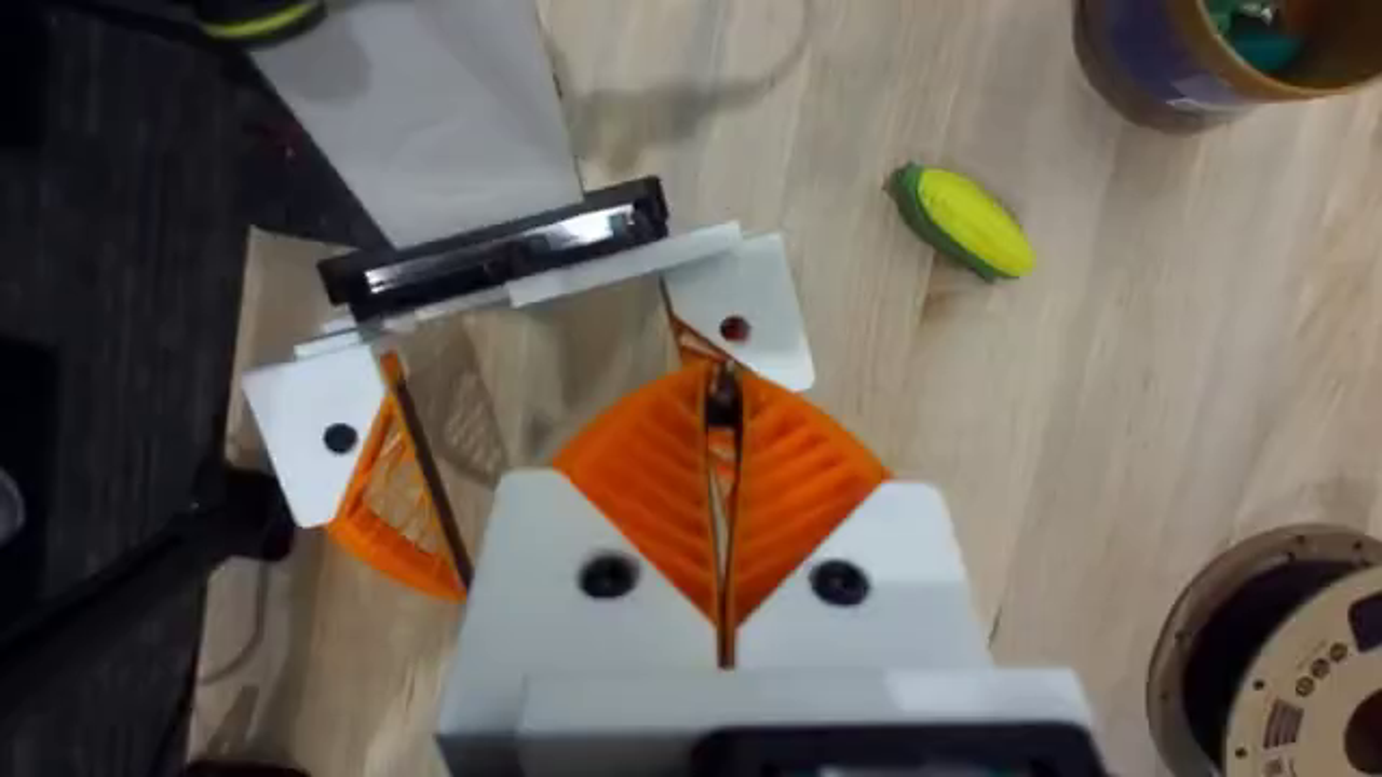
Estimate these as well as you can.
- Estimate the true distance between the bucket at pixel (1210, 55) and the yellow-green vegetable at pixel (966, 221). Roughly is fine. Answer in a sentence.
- The vector from the bucket at pixel (1210, 55) to the yellow-green vegetable at pixel (966, 221) has a length of 126 mm.
